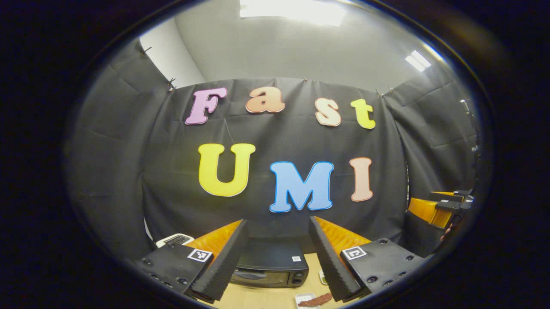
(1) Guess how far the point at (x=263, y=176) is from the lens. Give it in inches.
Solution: about 28.4 inches
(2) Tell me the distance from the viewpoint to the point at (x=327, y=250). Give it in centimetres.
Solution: about 7.5 centimetres
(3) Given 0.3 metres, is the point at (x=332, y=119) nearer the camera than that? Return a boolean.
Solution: false
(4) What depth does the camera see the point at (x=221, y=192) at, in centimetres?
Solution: about 68.0 centimetres
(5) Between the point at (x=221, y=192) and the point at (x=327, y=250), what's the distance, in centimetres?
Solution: about 70.2 centimetres
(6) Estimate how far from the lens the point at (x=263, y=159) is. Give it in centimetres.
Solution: about 74.9 centimetres
